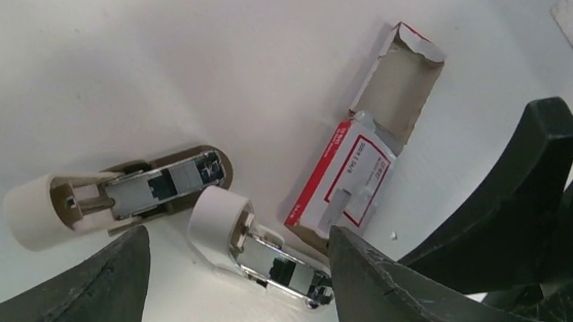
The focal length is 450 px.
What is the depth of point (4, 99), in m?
0.195
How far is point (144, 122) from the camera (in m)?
0.215
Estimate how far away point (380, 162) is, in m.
0.238
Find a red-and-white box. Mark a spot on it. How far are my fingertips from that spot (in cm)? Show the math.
Where the fingertips would meet: pixel (239, 237), depth ≈ 14.9 cm
Red-and-white box: pixel (336, 202), depth ≈ 22.5 cm
Ahead = object depth - fingertip depth = 22.5 - 14.9 = 7.6 cm
Right of the fingertips ≈ 4.8 cm
Down from the fingertips ≈ -0.9 cm
Straight-line distance = sqrt(ahead^2 + right^2 + down^2) = sqrt(7.6^2 + 4.8^2 + (-0.9)^2) = 9.0 cm
